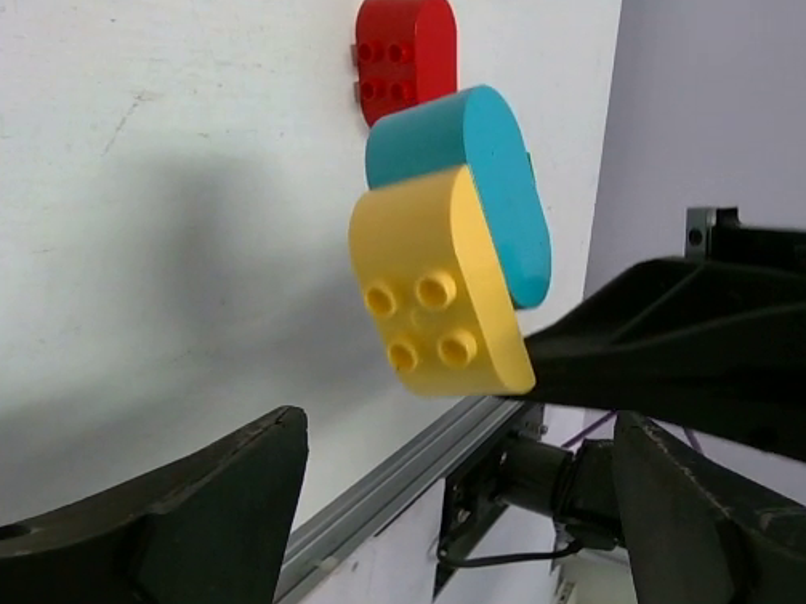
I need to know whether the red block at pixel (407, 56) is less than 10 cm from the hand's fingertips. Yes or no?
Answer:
no
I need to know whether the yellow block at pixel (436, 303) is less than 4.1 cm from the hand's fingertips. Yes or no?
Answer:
yes
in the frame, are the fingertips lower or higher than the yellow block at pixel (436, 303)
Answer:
lower
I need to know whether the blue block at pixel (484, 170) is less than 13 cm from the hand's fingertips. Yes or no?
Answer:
yes
